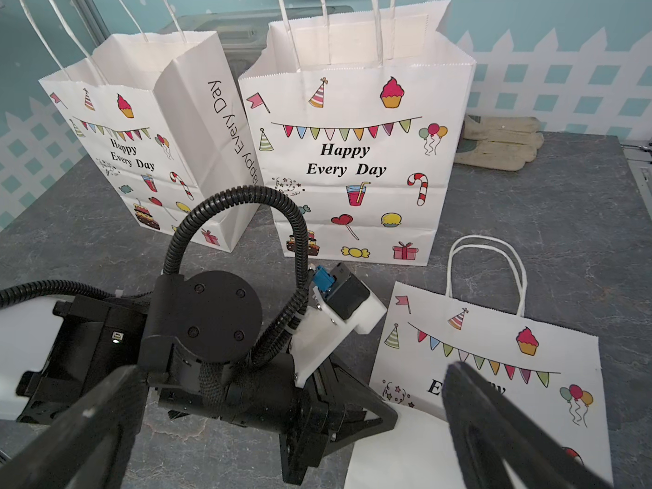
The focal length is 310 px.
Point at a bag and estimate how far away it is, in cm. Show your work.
Pixel: (354, 117)
Edge pixels: (241, 76), (460, 129)
Apparent size = √((460 − 241)² + (129 − 76)²) = 225 px
True size ≈ 21.4 cm
Depth = focal length × true size ÷ apparent size = 310 × 21.4 ÷ 225 = 29.5 cm
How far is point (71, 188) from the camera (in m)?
0.732
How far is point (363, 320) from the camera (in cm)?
24.1
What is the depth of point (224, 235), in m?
0.494
